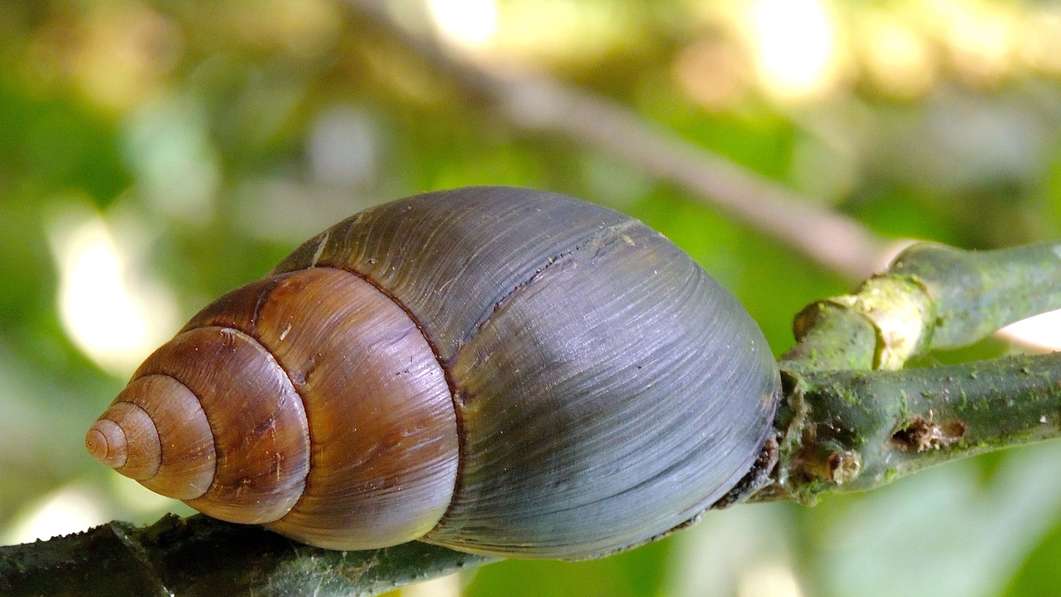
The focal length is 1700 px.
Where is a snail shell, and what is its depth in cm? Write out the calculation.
Position in the image: (458, 383)
Edges: (92, 427), (771, 363)
Span in pixels = √((771 − 92)² + (427 − 363)²) = 682 px
Real span ≈ 5.4 cm
Depth = focal length × real span / span in pixels = 1700 × 5.4 / 682 = 13.5 cm
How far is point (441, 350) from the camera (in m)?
0.14
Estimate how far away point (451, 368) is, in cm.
13.5
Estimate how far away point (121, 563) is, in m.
0.13
